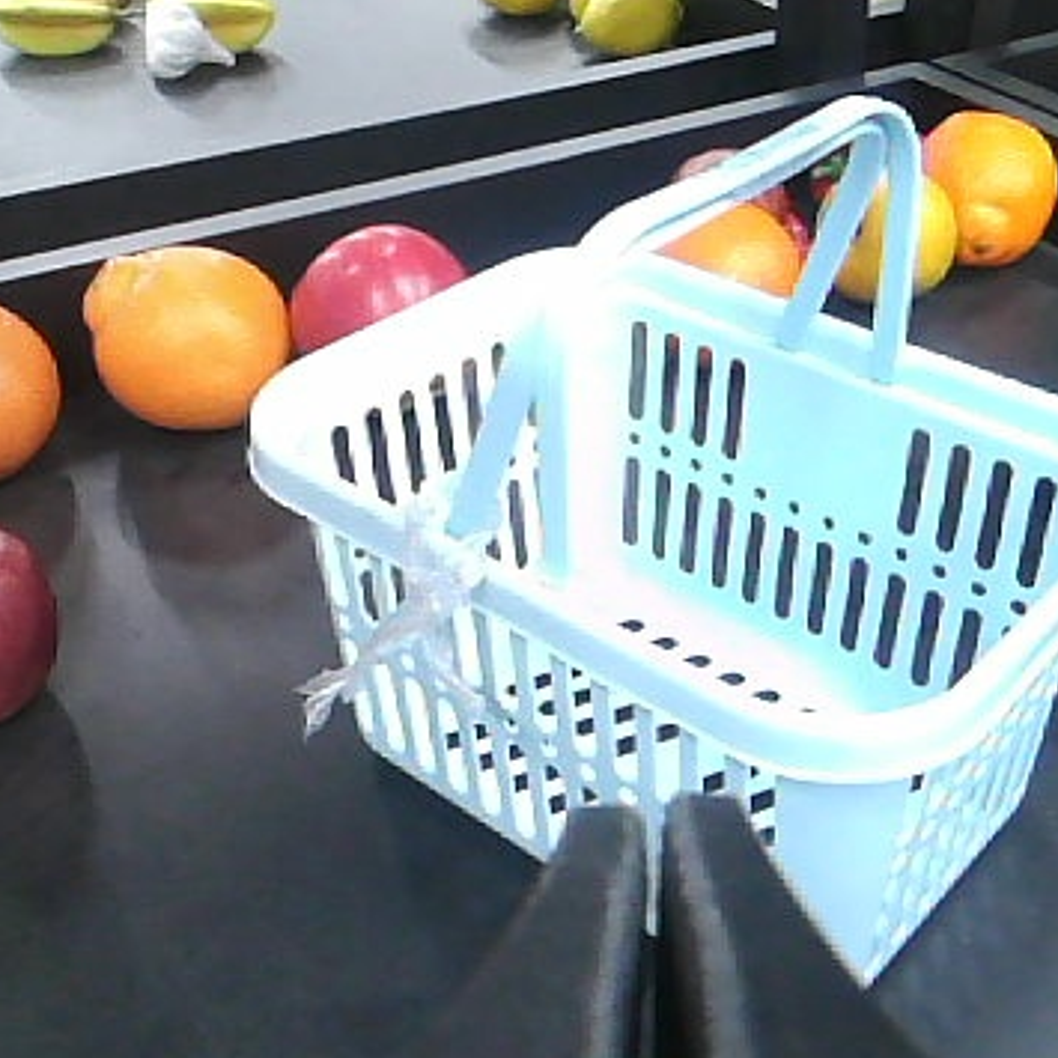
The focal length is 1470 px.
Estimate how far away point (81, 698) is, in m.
0.605
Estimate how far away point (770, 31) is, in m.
1.147
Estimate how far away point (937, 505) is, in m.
0.539
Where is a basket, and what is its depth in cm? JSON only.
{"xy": [666, 531], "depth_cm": 64.3}
